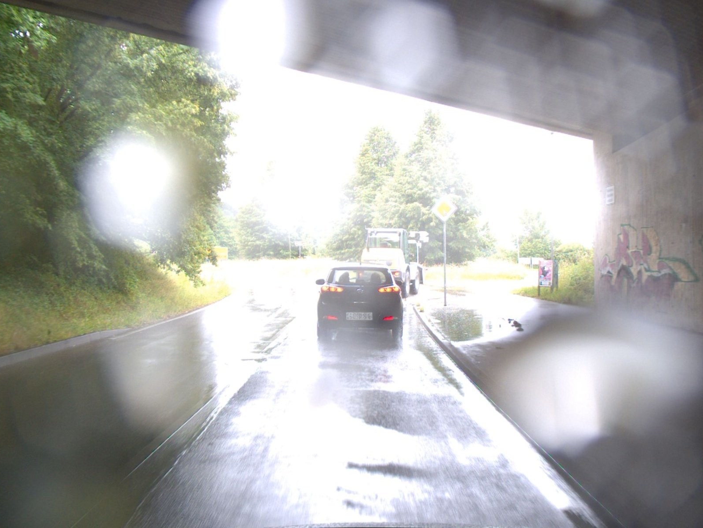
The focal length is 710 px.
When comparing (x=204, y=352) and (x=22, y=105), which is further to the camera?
(x=22, y=105)

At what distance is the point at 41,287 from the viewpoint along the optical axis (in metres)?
17.8

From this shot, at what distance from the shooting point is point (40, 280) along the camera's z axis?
18.1 metres

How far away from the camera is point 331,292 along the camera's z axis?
13.4m

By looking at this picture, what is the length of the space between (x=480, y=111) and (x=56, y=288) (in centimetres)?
1163

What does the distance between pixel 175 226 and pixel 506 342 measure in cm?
1205

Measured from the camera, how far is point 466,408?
24.3 feet

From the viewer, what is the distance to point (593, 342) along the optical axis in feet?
38.8

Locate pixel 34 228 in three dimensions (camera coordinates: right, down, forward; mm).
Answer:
(-7766, -827, 17554)

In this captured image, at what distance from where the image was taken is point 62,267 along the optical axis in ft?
63.7

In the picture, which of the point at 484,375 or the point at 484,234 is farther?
the point at 484,234

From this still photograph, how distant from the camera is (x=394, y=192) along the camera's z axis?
5252 cm

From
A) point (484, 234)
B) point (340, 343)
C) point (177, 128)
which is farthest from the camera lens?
point (484, 234)

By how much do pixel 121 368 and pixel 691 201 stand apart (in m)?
10.6

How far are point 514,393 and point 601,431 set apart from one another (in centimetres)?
172

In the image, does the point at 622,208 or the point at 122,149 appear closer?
the point at 122,149

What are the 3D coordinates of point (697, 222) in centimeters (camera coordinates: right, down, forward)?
(652, -74, 1323)

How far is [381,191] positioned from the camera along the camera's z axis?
195ft

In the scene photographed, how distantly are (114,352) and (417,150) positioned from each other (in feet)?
143

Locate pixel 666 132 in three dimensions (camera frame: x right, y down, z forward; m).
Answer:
(6.47, -2.57, 14.45)

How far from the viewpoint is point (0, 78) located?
14.6 metres

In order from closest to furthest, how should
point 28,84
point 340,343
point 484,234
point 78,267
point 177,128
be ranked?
point 340,343 → point 28,84 → point 177,128 → point 78,267 → point 484,234

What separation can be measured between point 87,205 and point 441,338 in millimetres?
10839
